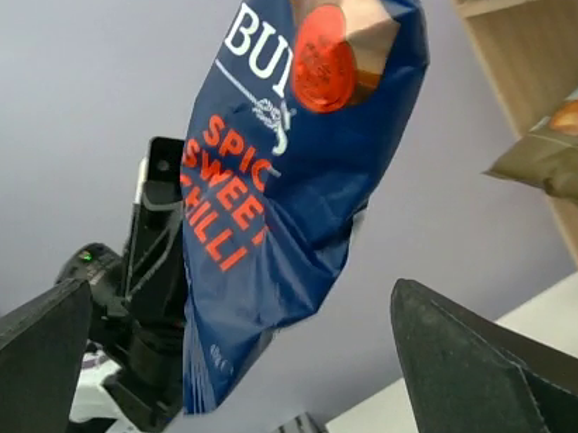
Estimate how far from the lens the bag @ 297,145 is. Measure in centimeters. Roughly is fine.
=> 17 cm
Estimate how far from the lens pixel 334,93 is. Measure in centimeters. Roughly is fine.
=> 15 cm
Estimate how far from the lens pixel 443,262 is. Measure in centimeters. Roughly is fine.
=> 83 cm
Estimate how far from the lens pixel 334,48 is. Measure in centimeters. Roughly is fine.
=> 15 cm
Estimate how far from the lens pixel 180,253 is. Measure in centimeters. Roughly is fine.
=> 27 cm
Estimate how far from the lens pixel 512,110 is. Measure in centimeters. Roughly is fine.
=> 62 cm
